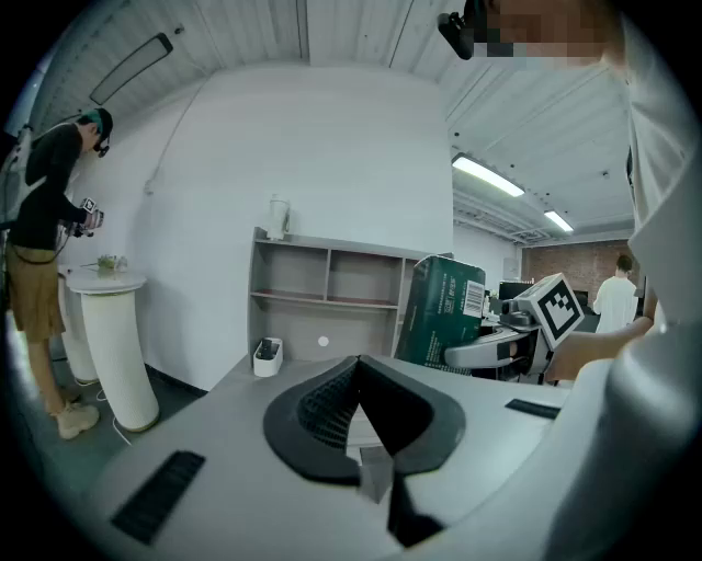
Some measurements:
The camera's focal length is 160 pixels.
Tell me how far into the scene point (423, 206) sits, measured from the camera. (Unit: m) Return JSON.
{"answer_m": 0.81}
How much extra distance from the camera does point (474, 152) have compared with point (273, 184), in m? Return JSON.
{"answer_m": 0.58}
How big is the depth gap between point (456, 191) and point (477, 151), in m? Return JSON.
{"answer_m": 0.90}
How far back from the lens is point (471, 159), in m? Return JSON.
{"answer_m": 1.33}
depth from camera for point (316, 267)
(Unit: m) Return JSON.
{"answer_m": 0.76}
